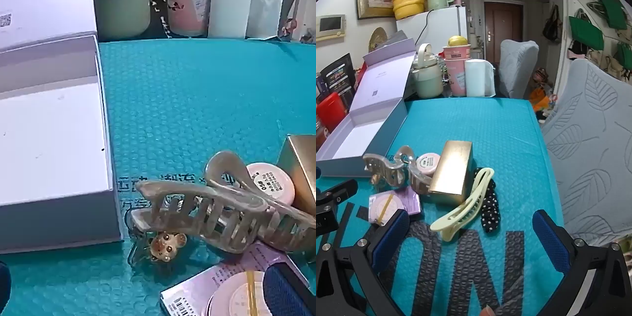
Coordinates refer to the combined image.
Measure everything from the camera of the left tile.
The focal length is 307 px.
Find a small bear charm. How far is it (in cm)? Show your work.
Location: (165, 245)
Edges: (149, 246), (179, 248)
Span in pixels = √((179 - 149)² + (248 - 246)²) = 30 px
Real span ≈ 1.8 cm
Depth = focal length · real span / span in pixels = 307 · 1.8 / 30 = 18.4 cm
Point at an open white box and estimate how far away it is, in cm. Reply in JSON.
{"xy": [5, 145], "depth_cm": 28.7}
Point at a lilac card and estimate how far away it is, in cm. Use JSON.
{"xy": [190, 305], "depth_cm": 16.9}
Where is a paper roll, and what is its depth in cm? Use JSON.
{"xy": [230, 0], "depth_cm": 37.2}
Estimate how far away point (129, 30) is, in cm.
41.8
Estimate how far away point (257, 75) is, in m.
0.34
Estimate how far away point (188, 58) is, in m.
0.36
